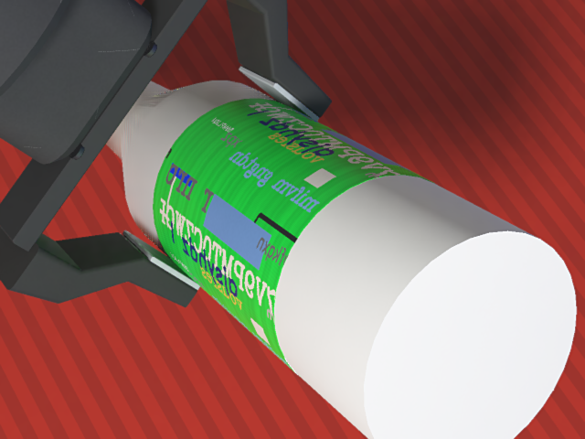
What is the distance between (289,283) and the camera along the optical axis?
0.263 meters

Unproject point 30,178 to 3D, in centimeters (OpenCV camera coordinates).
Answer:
(-7.3, -1.1, 31.1)

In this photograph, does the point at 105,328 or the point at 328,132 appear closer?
the point at 328,132

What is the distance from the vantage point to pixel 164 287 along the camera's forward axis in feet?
1.076

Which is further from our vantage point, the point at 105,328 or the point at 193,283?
the point at 105,328

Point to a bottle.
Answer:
(350, 263)

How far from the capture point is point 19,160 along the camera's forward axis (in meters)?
0.501

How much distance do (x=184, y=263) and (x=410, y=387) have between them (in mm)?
99

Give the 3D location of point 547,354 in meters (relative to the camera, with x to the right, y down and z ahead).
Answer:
(0.061, 0.032, 0.263)

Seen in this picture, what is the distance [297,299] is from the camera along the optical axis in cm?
25.9

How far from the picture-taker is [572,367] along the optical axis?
0.461 metres

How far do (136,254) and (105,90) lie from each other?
5.3 centimetres

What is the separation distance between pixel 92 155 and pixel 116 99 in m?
0.017

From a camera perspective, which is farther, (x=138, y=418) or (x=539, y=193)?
(x=539, y=193)

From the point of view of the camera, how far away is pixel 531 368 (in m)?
0.262

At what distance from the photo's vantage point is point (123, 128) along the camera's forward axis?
0.379m

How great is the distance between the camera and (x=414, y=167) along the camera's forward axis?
19.63 inches

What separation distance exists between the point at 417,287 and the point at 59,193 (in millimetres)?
114
